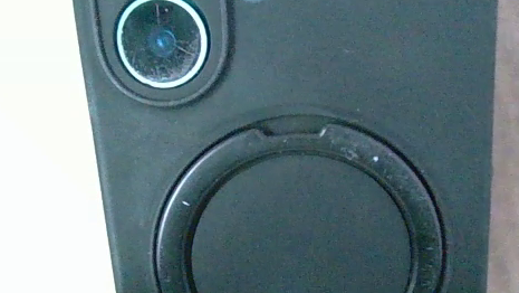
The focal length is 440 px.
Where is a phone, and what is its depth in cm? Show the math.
Location: (288, 60)
Edge pixels: (99, 173), (490, 173)
Apparent size = 490 - 99 = 391 px
Real size ≈ 7.3 cm
Distance = focal length × real size / apparent size = 440 × 7.3 / 391 = 8.2 cm
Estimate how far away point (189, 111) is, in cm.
7.9
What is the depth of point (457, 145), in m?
0.081
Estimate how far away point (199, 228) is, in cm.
8.3
